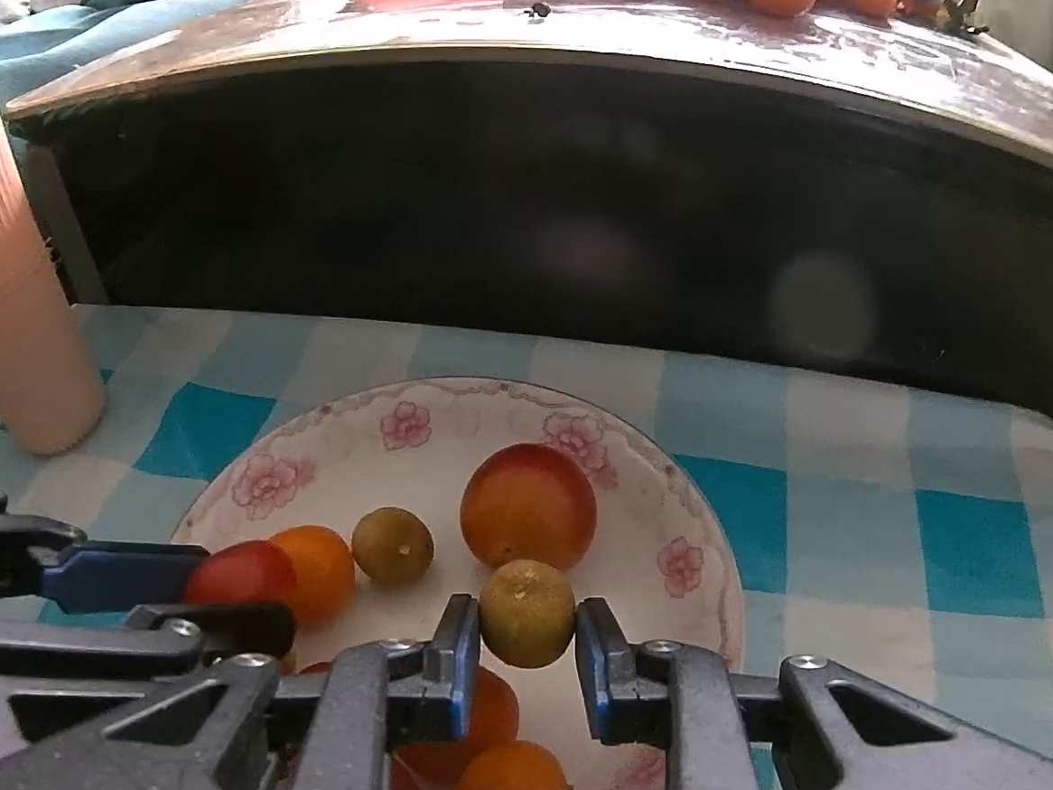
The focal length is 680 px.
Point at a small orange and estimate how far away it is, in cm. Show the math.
Pixel: (321, 557)
Endpoints: (303, 525), (329, 618)
Size in pixels = sqrt((329 - 303)**2 + (618 - 525)**2) = 97 px
Real size ~ 3.0 cm
Depth = focal length * real size / size in pixels = 680 * 3.0 / 97 = 21.0 cm
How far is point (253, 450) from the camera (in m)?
0.228
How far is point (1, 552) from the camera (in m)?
0.122
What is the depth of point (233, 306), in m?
0.334
